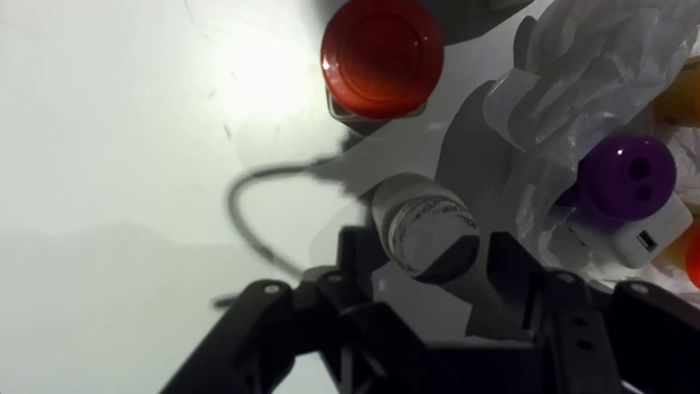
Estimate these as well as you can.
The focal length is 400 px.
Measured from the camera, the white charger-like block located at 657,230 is 21.7 centimetres away.
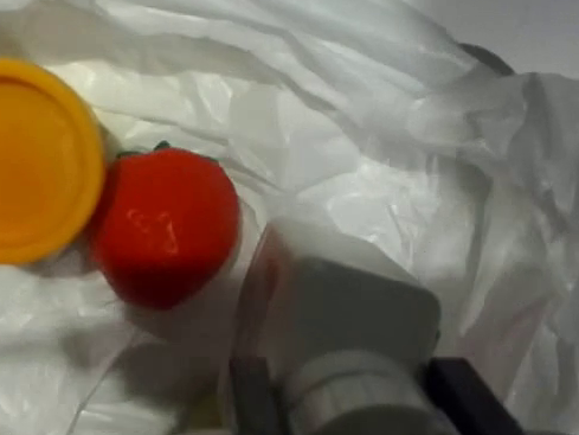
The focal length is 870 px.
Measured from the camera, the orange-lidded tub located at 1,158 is 21.2 centimetres away.
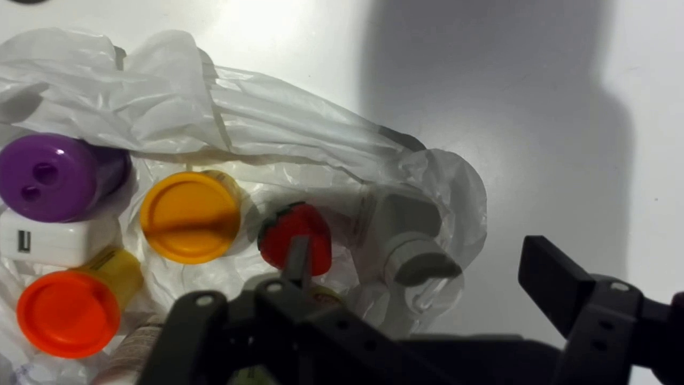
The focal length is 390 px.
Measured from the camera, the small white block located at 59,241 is 21.3 centimetres away.
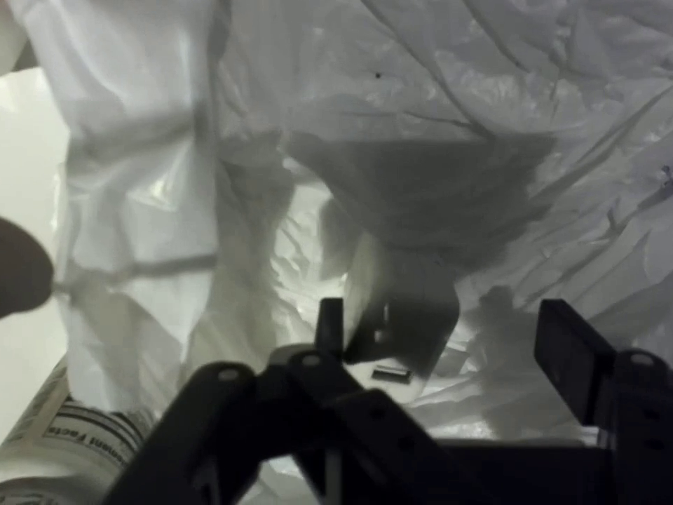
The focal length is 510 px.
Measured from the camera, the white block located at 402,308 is 14.2 centimetres away.
